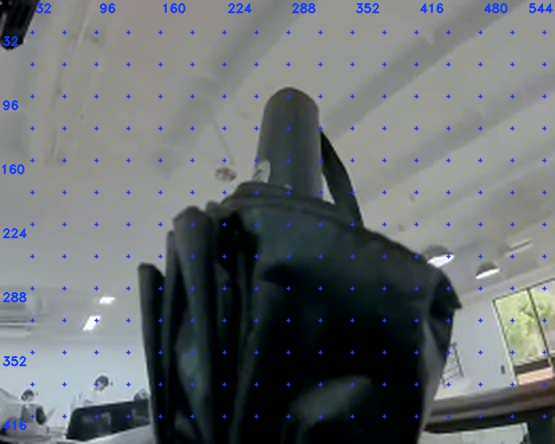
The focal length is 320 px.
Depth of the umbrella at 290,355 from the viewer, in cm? 7 centimeters
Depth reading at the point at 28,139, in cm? 251 centimeters
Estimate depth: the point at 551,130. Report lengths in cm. 378 centimeters
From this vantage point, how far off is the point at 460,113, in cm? 375 centimeters
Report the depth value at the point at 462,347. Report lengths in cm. 633 centimeters
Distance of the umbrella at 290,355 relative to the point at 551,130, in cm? 561 centimeters
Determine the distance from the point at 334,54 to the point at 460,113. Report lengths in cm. 196 centimeters
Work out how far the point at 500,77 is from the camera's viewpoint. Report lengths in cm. 323 centimeters
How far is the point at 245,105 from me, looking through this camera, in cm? 326 centimeters
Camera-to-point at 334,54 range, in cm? 293 centimeters
